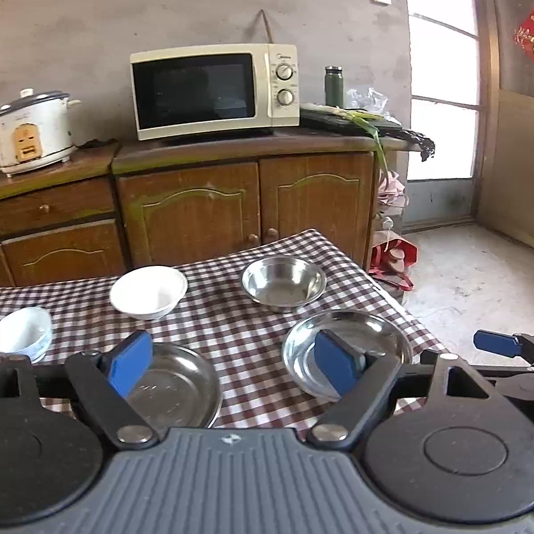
**Who's closer to the camera, the microwave at pixel (213, 90) or the small blue-patterned bowl at pixel (21, 333)?**
small blue-patterned bowl

**Measure the width of the white bowl at pixel (149, 290) from the image. [centimeters] Just the number.**
15.4

**Which is at a greater distance from the camera, the wooden cabinet at pixel (191, 210) or the checked tablecloth at pixel (235, 321)?**
wooden cabinet

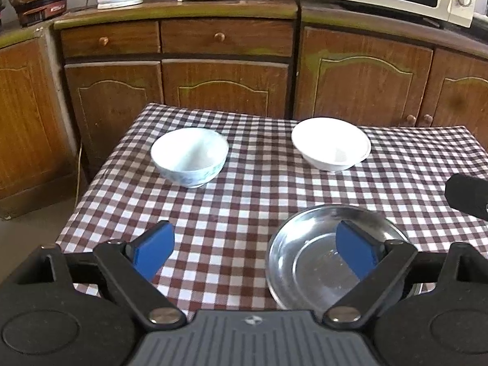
**Who's closer to the camera, the plain white bowl at pixel (331, 149) or the steel plate at pixel (311, 269)?**
steel plate

